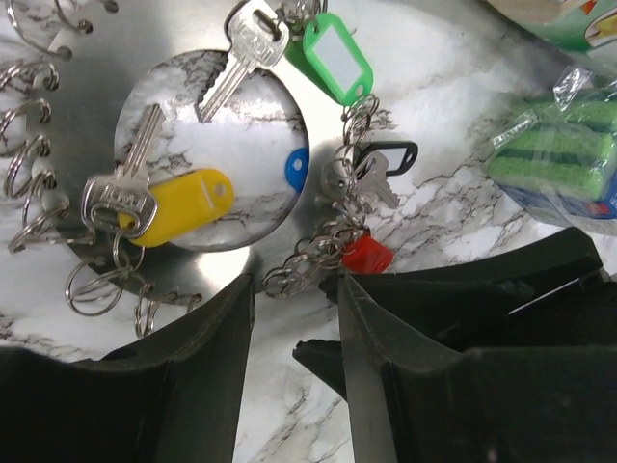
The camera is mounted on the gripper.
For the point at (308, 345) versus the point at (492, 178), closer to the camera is the point at (308, 345).
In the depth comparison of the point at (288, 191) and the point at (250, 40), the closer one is the point at (250, 40).
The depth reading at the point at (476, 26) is 24 centimeters.
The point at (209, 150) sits 17 centimeters from the camera.
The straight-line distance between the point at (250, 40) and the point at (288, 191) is 7 centimeters.
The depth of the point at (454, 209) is 28 centimeters.
